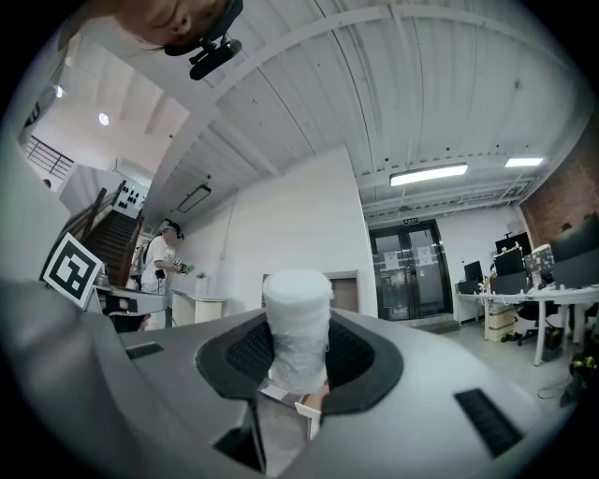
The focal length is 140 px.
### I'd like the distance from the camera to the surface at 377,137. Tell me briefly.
The distance between the lens and the surface at 377,137 is 1.476 metres.

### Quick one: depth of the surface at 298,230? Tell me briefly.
The camera is separated from the surface at 298,230 by 1.485 metres.

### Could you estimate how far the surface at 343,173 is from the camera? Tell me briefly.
The camera is separated from the surface at 343,173 by 1.449 metres.

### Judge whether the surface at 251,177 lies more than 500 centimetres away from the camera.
No.

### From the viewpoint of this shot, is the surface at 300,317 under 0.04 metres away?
No.

